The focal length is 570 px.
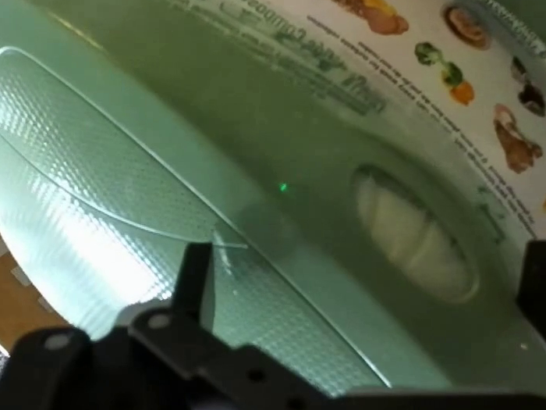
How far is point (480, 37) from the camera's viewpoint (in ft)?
0.665

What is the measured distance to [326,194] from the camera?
0.465ft

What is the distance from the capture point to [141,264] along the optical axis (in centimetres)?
17.3

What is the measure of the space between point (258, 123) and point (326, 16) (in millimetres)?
48

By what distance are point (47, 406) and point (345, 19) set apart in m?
0.134

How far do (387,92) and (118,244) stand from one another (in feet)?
0.303

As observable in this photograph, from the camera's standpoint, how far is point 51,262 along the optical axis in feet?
0.708

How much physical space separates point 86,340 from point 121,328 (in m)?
0.012

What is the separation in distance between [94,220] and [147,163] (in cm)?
3.8

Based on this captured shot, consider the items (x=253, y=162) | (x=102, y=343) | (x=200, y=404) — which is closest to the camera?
(x=200, y=404)

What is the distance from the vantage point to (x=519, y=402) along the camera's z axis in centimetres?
9.5

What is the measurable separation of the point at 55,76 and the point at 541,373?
0.156 m

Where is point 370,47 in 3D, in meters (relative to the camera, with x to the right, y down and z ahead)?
(0.029, -0.047, 0.170)

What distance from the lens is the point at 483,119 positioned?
178mm

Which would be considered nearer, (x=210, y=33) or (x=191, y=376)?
(x=191, y=376)

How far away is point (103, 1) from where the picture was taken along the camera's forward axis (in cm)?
15.9

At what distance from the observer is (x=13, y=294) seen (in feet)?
3.001

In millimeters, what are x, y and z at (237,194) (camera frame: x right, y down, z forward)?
(-9, -3, 142)

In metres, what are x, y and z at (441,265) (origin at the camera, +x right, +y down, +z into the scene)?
(0.043, 0.015, 0.147)

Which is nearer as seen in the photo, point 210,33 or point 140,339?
point 140,339

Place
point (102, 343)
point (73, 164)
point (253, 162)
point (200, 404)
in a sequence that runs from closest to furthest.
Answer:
1. point (200, 404)
2. point (102, 343)
3. point (253, 162)
4. point (73, 164)

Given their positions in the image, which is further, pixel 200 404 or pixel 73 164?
pixel 73 164

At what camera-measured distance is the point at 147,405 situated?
0.117 m
